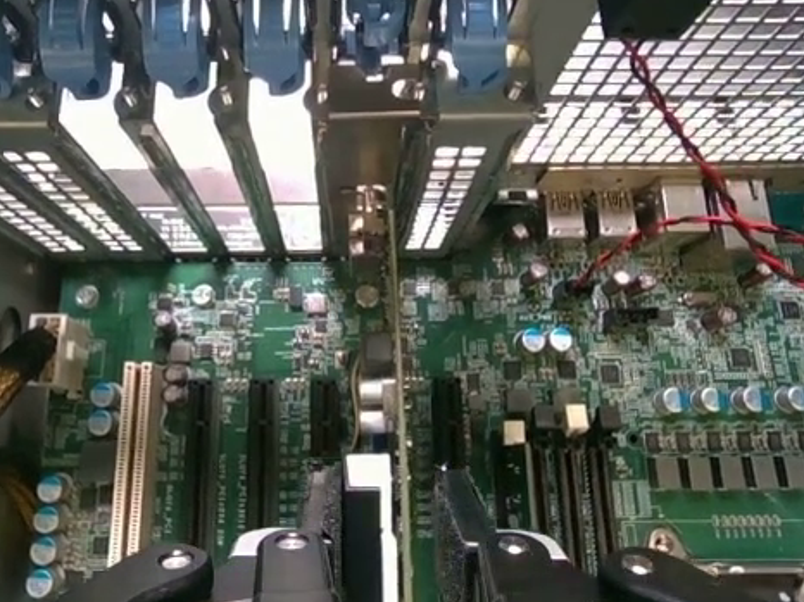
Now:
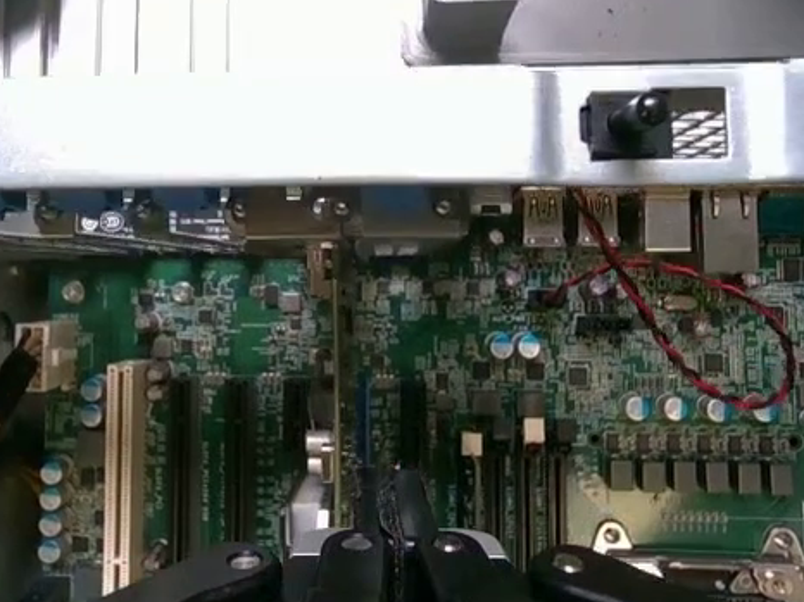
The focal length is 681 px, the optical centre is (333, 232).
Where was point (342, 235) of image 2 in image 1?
[420, 118]
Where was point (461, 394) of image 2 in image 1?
[493, 395]
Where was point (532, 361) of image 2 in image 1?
[563, 357]
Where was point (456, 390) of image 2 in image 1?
[488, 391]
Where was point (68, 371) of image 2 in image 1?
[77, 375]
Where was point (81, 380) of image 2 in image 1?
[90, 387]
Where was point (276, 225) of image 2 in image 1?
[358, 106]
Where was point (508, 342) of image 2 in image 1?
[538, 335]
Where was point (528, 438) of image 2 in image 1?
[572, 427]
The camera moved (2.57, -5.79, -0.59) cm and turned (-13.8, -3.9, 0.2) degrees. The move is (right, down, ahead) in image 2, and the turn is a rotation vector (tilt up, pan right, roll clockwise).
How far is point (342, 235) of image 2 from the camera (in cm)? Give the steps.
Same point in image 1: (420, 118)
Lens distortion: small
Corrected for the turn = (420, 118) rotated by (13.8, 3.9, -0.2) degrees = (475, -64)
Shift in y = -64 - 235 = -299 px
Pixels from centre = -64 - 232 = -296 px
Depth = (focal length × move down - pixels from centre × move ahead) / shift = (681 × (-5.79) - (-296) × (-0.59)) / (-299) = (-3942.99 - 174.64) / (-299) = -4117.63 / (-299) = 13.8 cm
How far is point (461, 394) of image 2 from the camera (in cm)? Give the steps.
Same point in image 1: (493, 395)
Lens distortion: small
Corrected for the turn = (493, 395) rotated by (13.8, 3.9, -0.2) degrees = (538, 229)
Shift in y = 229 - 394 = -165 px
Pixels from centre = 229 - 232 = -3 px
Depth = (focal length × move down - pixels from centre × move ahead) / shift = (681 × (-5.79) - (-3) × (-0.59)) / (-165) = (-3942.99 - 1.77) / (-165) = -3944.76 / (-165) = 23.9 cm
